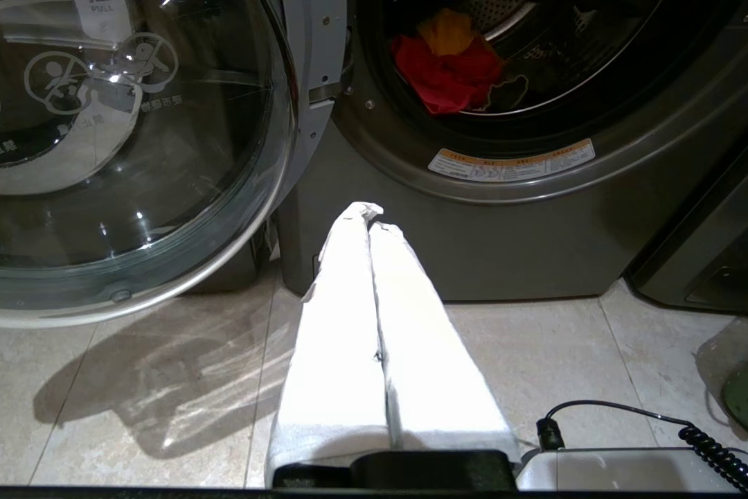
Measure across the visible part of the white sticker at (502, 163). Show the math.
Real size ≈ 23.6 cm
Opposite edges: (429, 168), (595, 157)
Apparent size = √((595 - 429)² + (168 - 157)²) = 166 px
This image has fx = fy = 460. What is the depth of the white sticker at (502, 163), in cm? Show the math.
Depth = focal length × real size / apparent size = 460 × 23.6 / 166 = 65.4 cm
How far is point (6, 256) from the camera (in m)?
0.44
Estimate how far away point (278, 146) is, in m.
0.49
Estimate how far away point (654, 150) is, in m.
0.62
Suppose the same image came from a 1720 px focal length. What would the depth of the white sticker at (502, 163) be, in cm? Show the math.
Depth = focal length × real size / apparent size = 1720 × 23.6 / 166 = 244.5 cm
